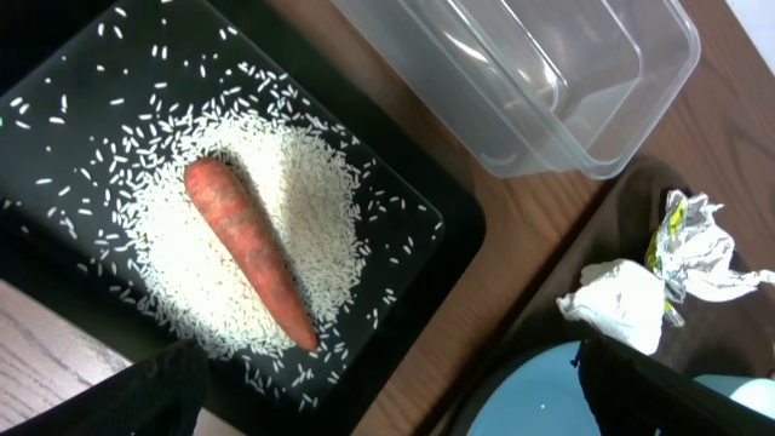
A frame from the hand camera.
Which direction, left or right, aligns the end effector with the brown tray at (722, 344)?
Right
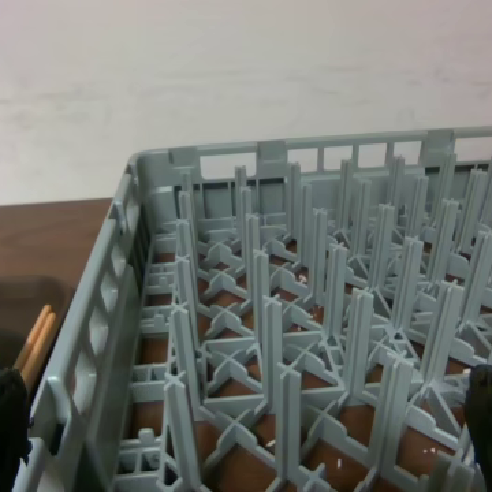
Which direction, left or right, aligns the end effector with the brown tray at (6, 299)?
Left
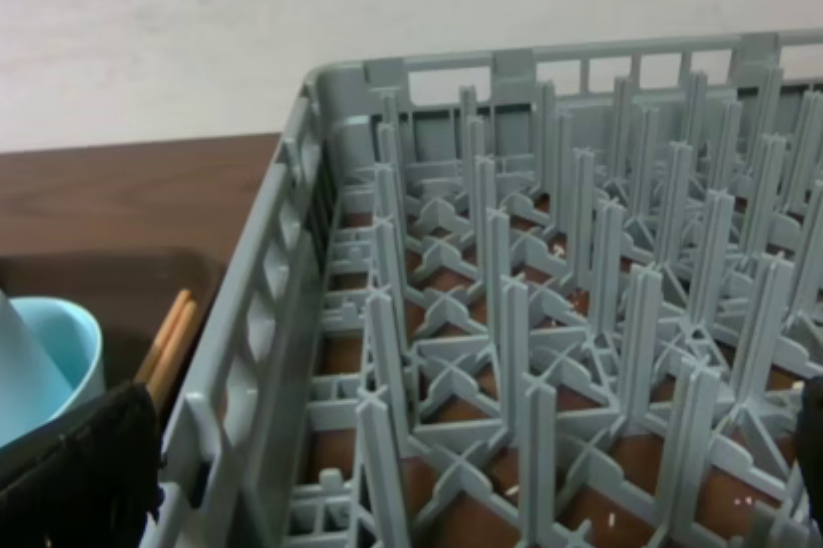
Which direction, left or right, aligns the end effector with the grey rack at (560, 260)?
Right
